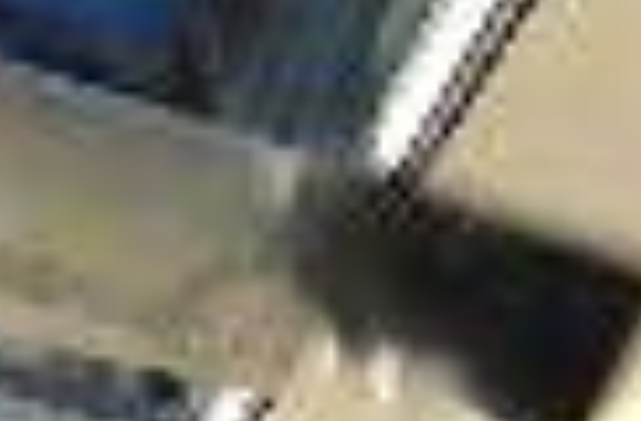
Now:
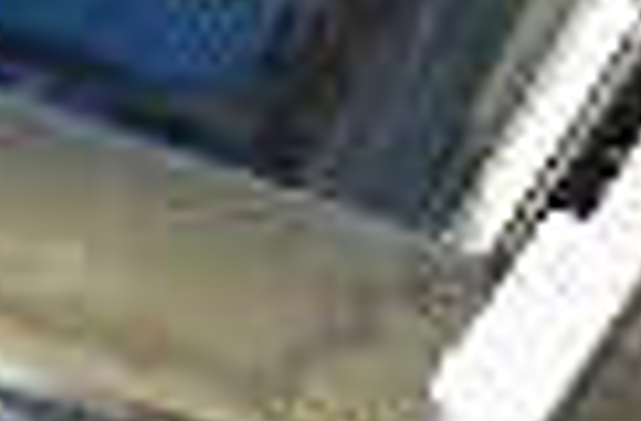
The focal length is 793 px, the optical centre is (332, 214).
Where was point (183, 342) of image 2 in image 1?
[79, 272]
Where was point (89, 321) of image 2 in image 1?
out of view
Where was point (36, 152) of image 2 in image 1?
out of view
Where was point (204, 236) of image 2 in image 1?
[102, 166]
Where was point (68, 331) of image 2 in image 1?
out of view
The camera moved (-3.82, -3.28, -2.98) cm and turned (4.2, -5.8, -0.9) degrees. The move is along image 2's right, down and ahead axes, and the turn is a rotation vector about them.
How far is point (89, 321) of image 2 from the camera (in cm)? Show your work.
In image 1: out of view, so can't triangulate
Depth by eye ≈ 161.7 cm
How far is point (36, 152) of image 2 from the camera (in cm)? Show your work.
In image 1: out of view, so can't triangulate
Depth by eye ≈ 163.3 cm
